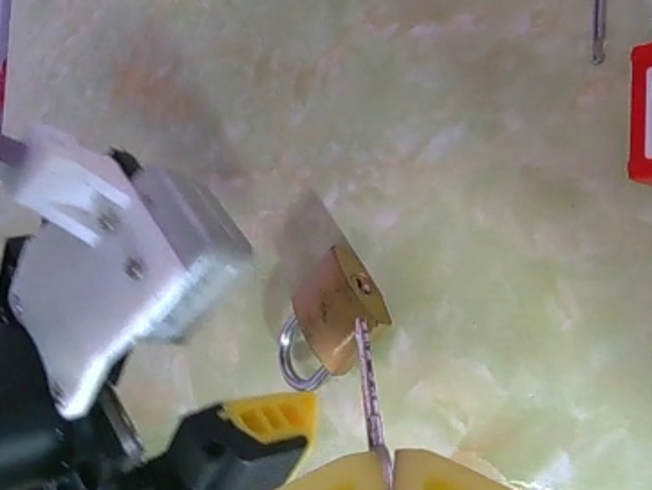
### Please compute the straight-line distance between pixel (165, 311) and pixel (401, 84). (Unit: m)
0.172 metres

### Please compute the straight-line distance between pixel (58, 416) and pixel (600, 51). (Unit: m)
0.226 metres

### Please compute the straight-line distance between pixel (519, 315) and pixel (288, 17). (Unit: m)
0.215 metres

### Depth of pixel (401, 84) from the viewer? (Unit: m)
0.325 metres

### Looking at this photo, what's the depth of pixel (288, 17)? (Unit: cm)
38.9 centimetres

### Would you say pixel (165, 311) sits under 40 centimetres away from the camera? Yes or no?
Yes

